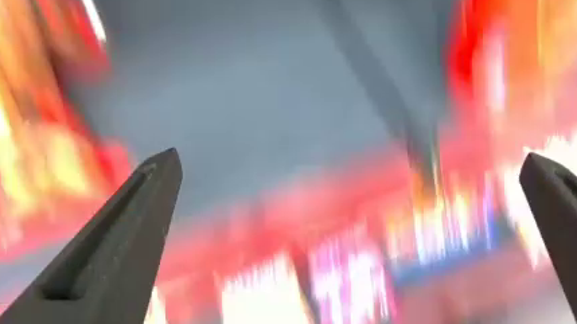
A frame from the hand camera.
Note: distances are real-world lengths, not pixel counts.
[INFO] Distance (pixel [441, 148], pixel [284, 54]): 12.2 cm.
[INFO] Distance (pixel [264, 51], pixel [268, 117]): 5.7 cm.
[INFO] Distance (pixel [374, 118], pixel [280, 106]): 5.8 cm.
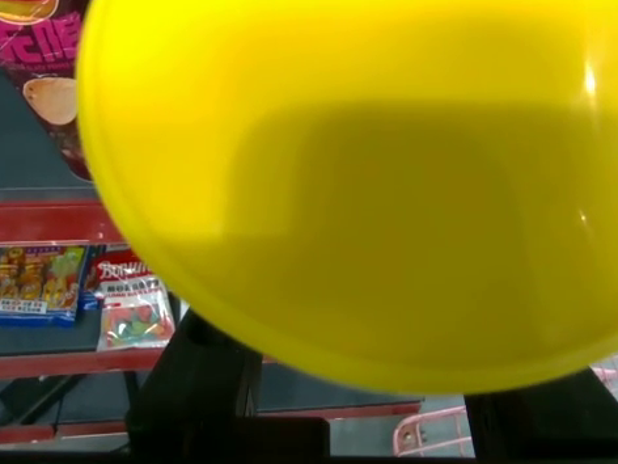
[INFO] Distance (pixel [67, 177], pixel [77, 395]): 88.4 cm.
[INFO] Distance (pixel [127, 353], pixel [385, 446]): 73.4 cm.
[INFO] Distance (pixel [114, 399], pixel [94, 393]): 5.1 cm.
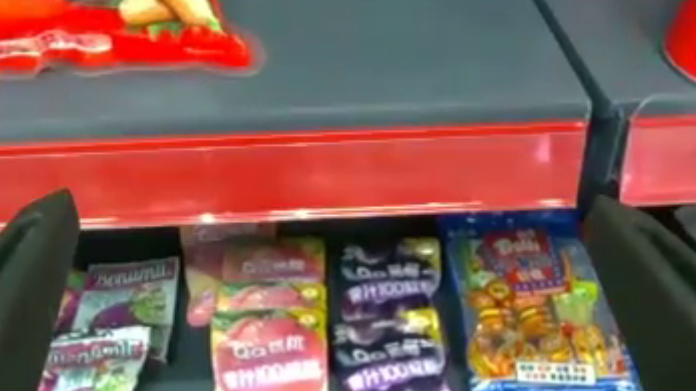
[INFO] Distance (pixel [123, 89], pixel [251, 157]): 6.9 cm.
[INFO] Distance (pixel [171, 97], pixel [5, 49]): 8.4 cm.
[INFO] Distance (pixel [348, 209], pixel [660, 93]): 15.1 cm.
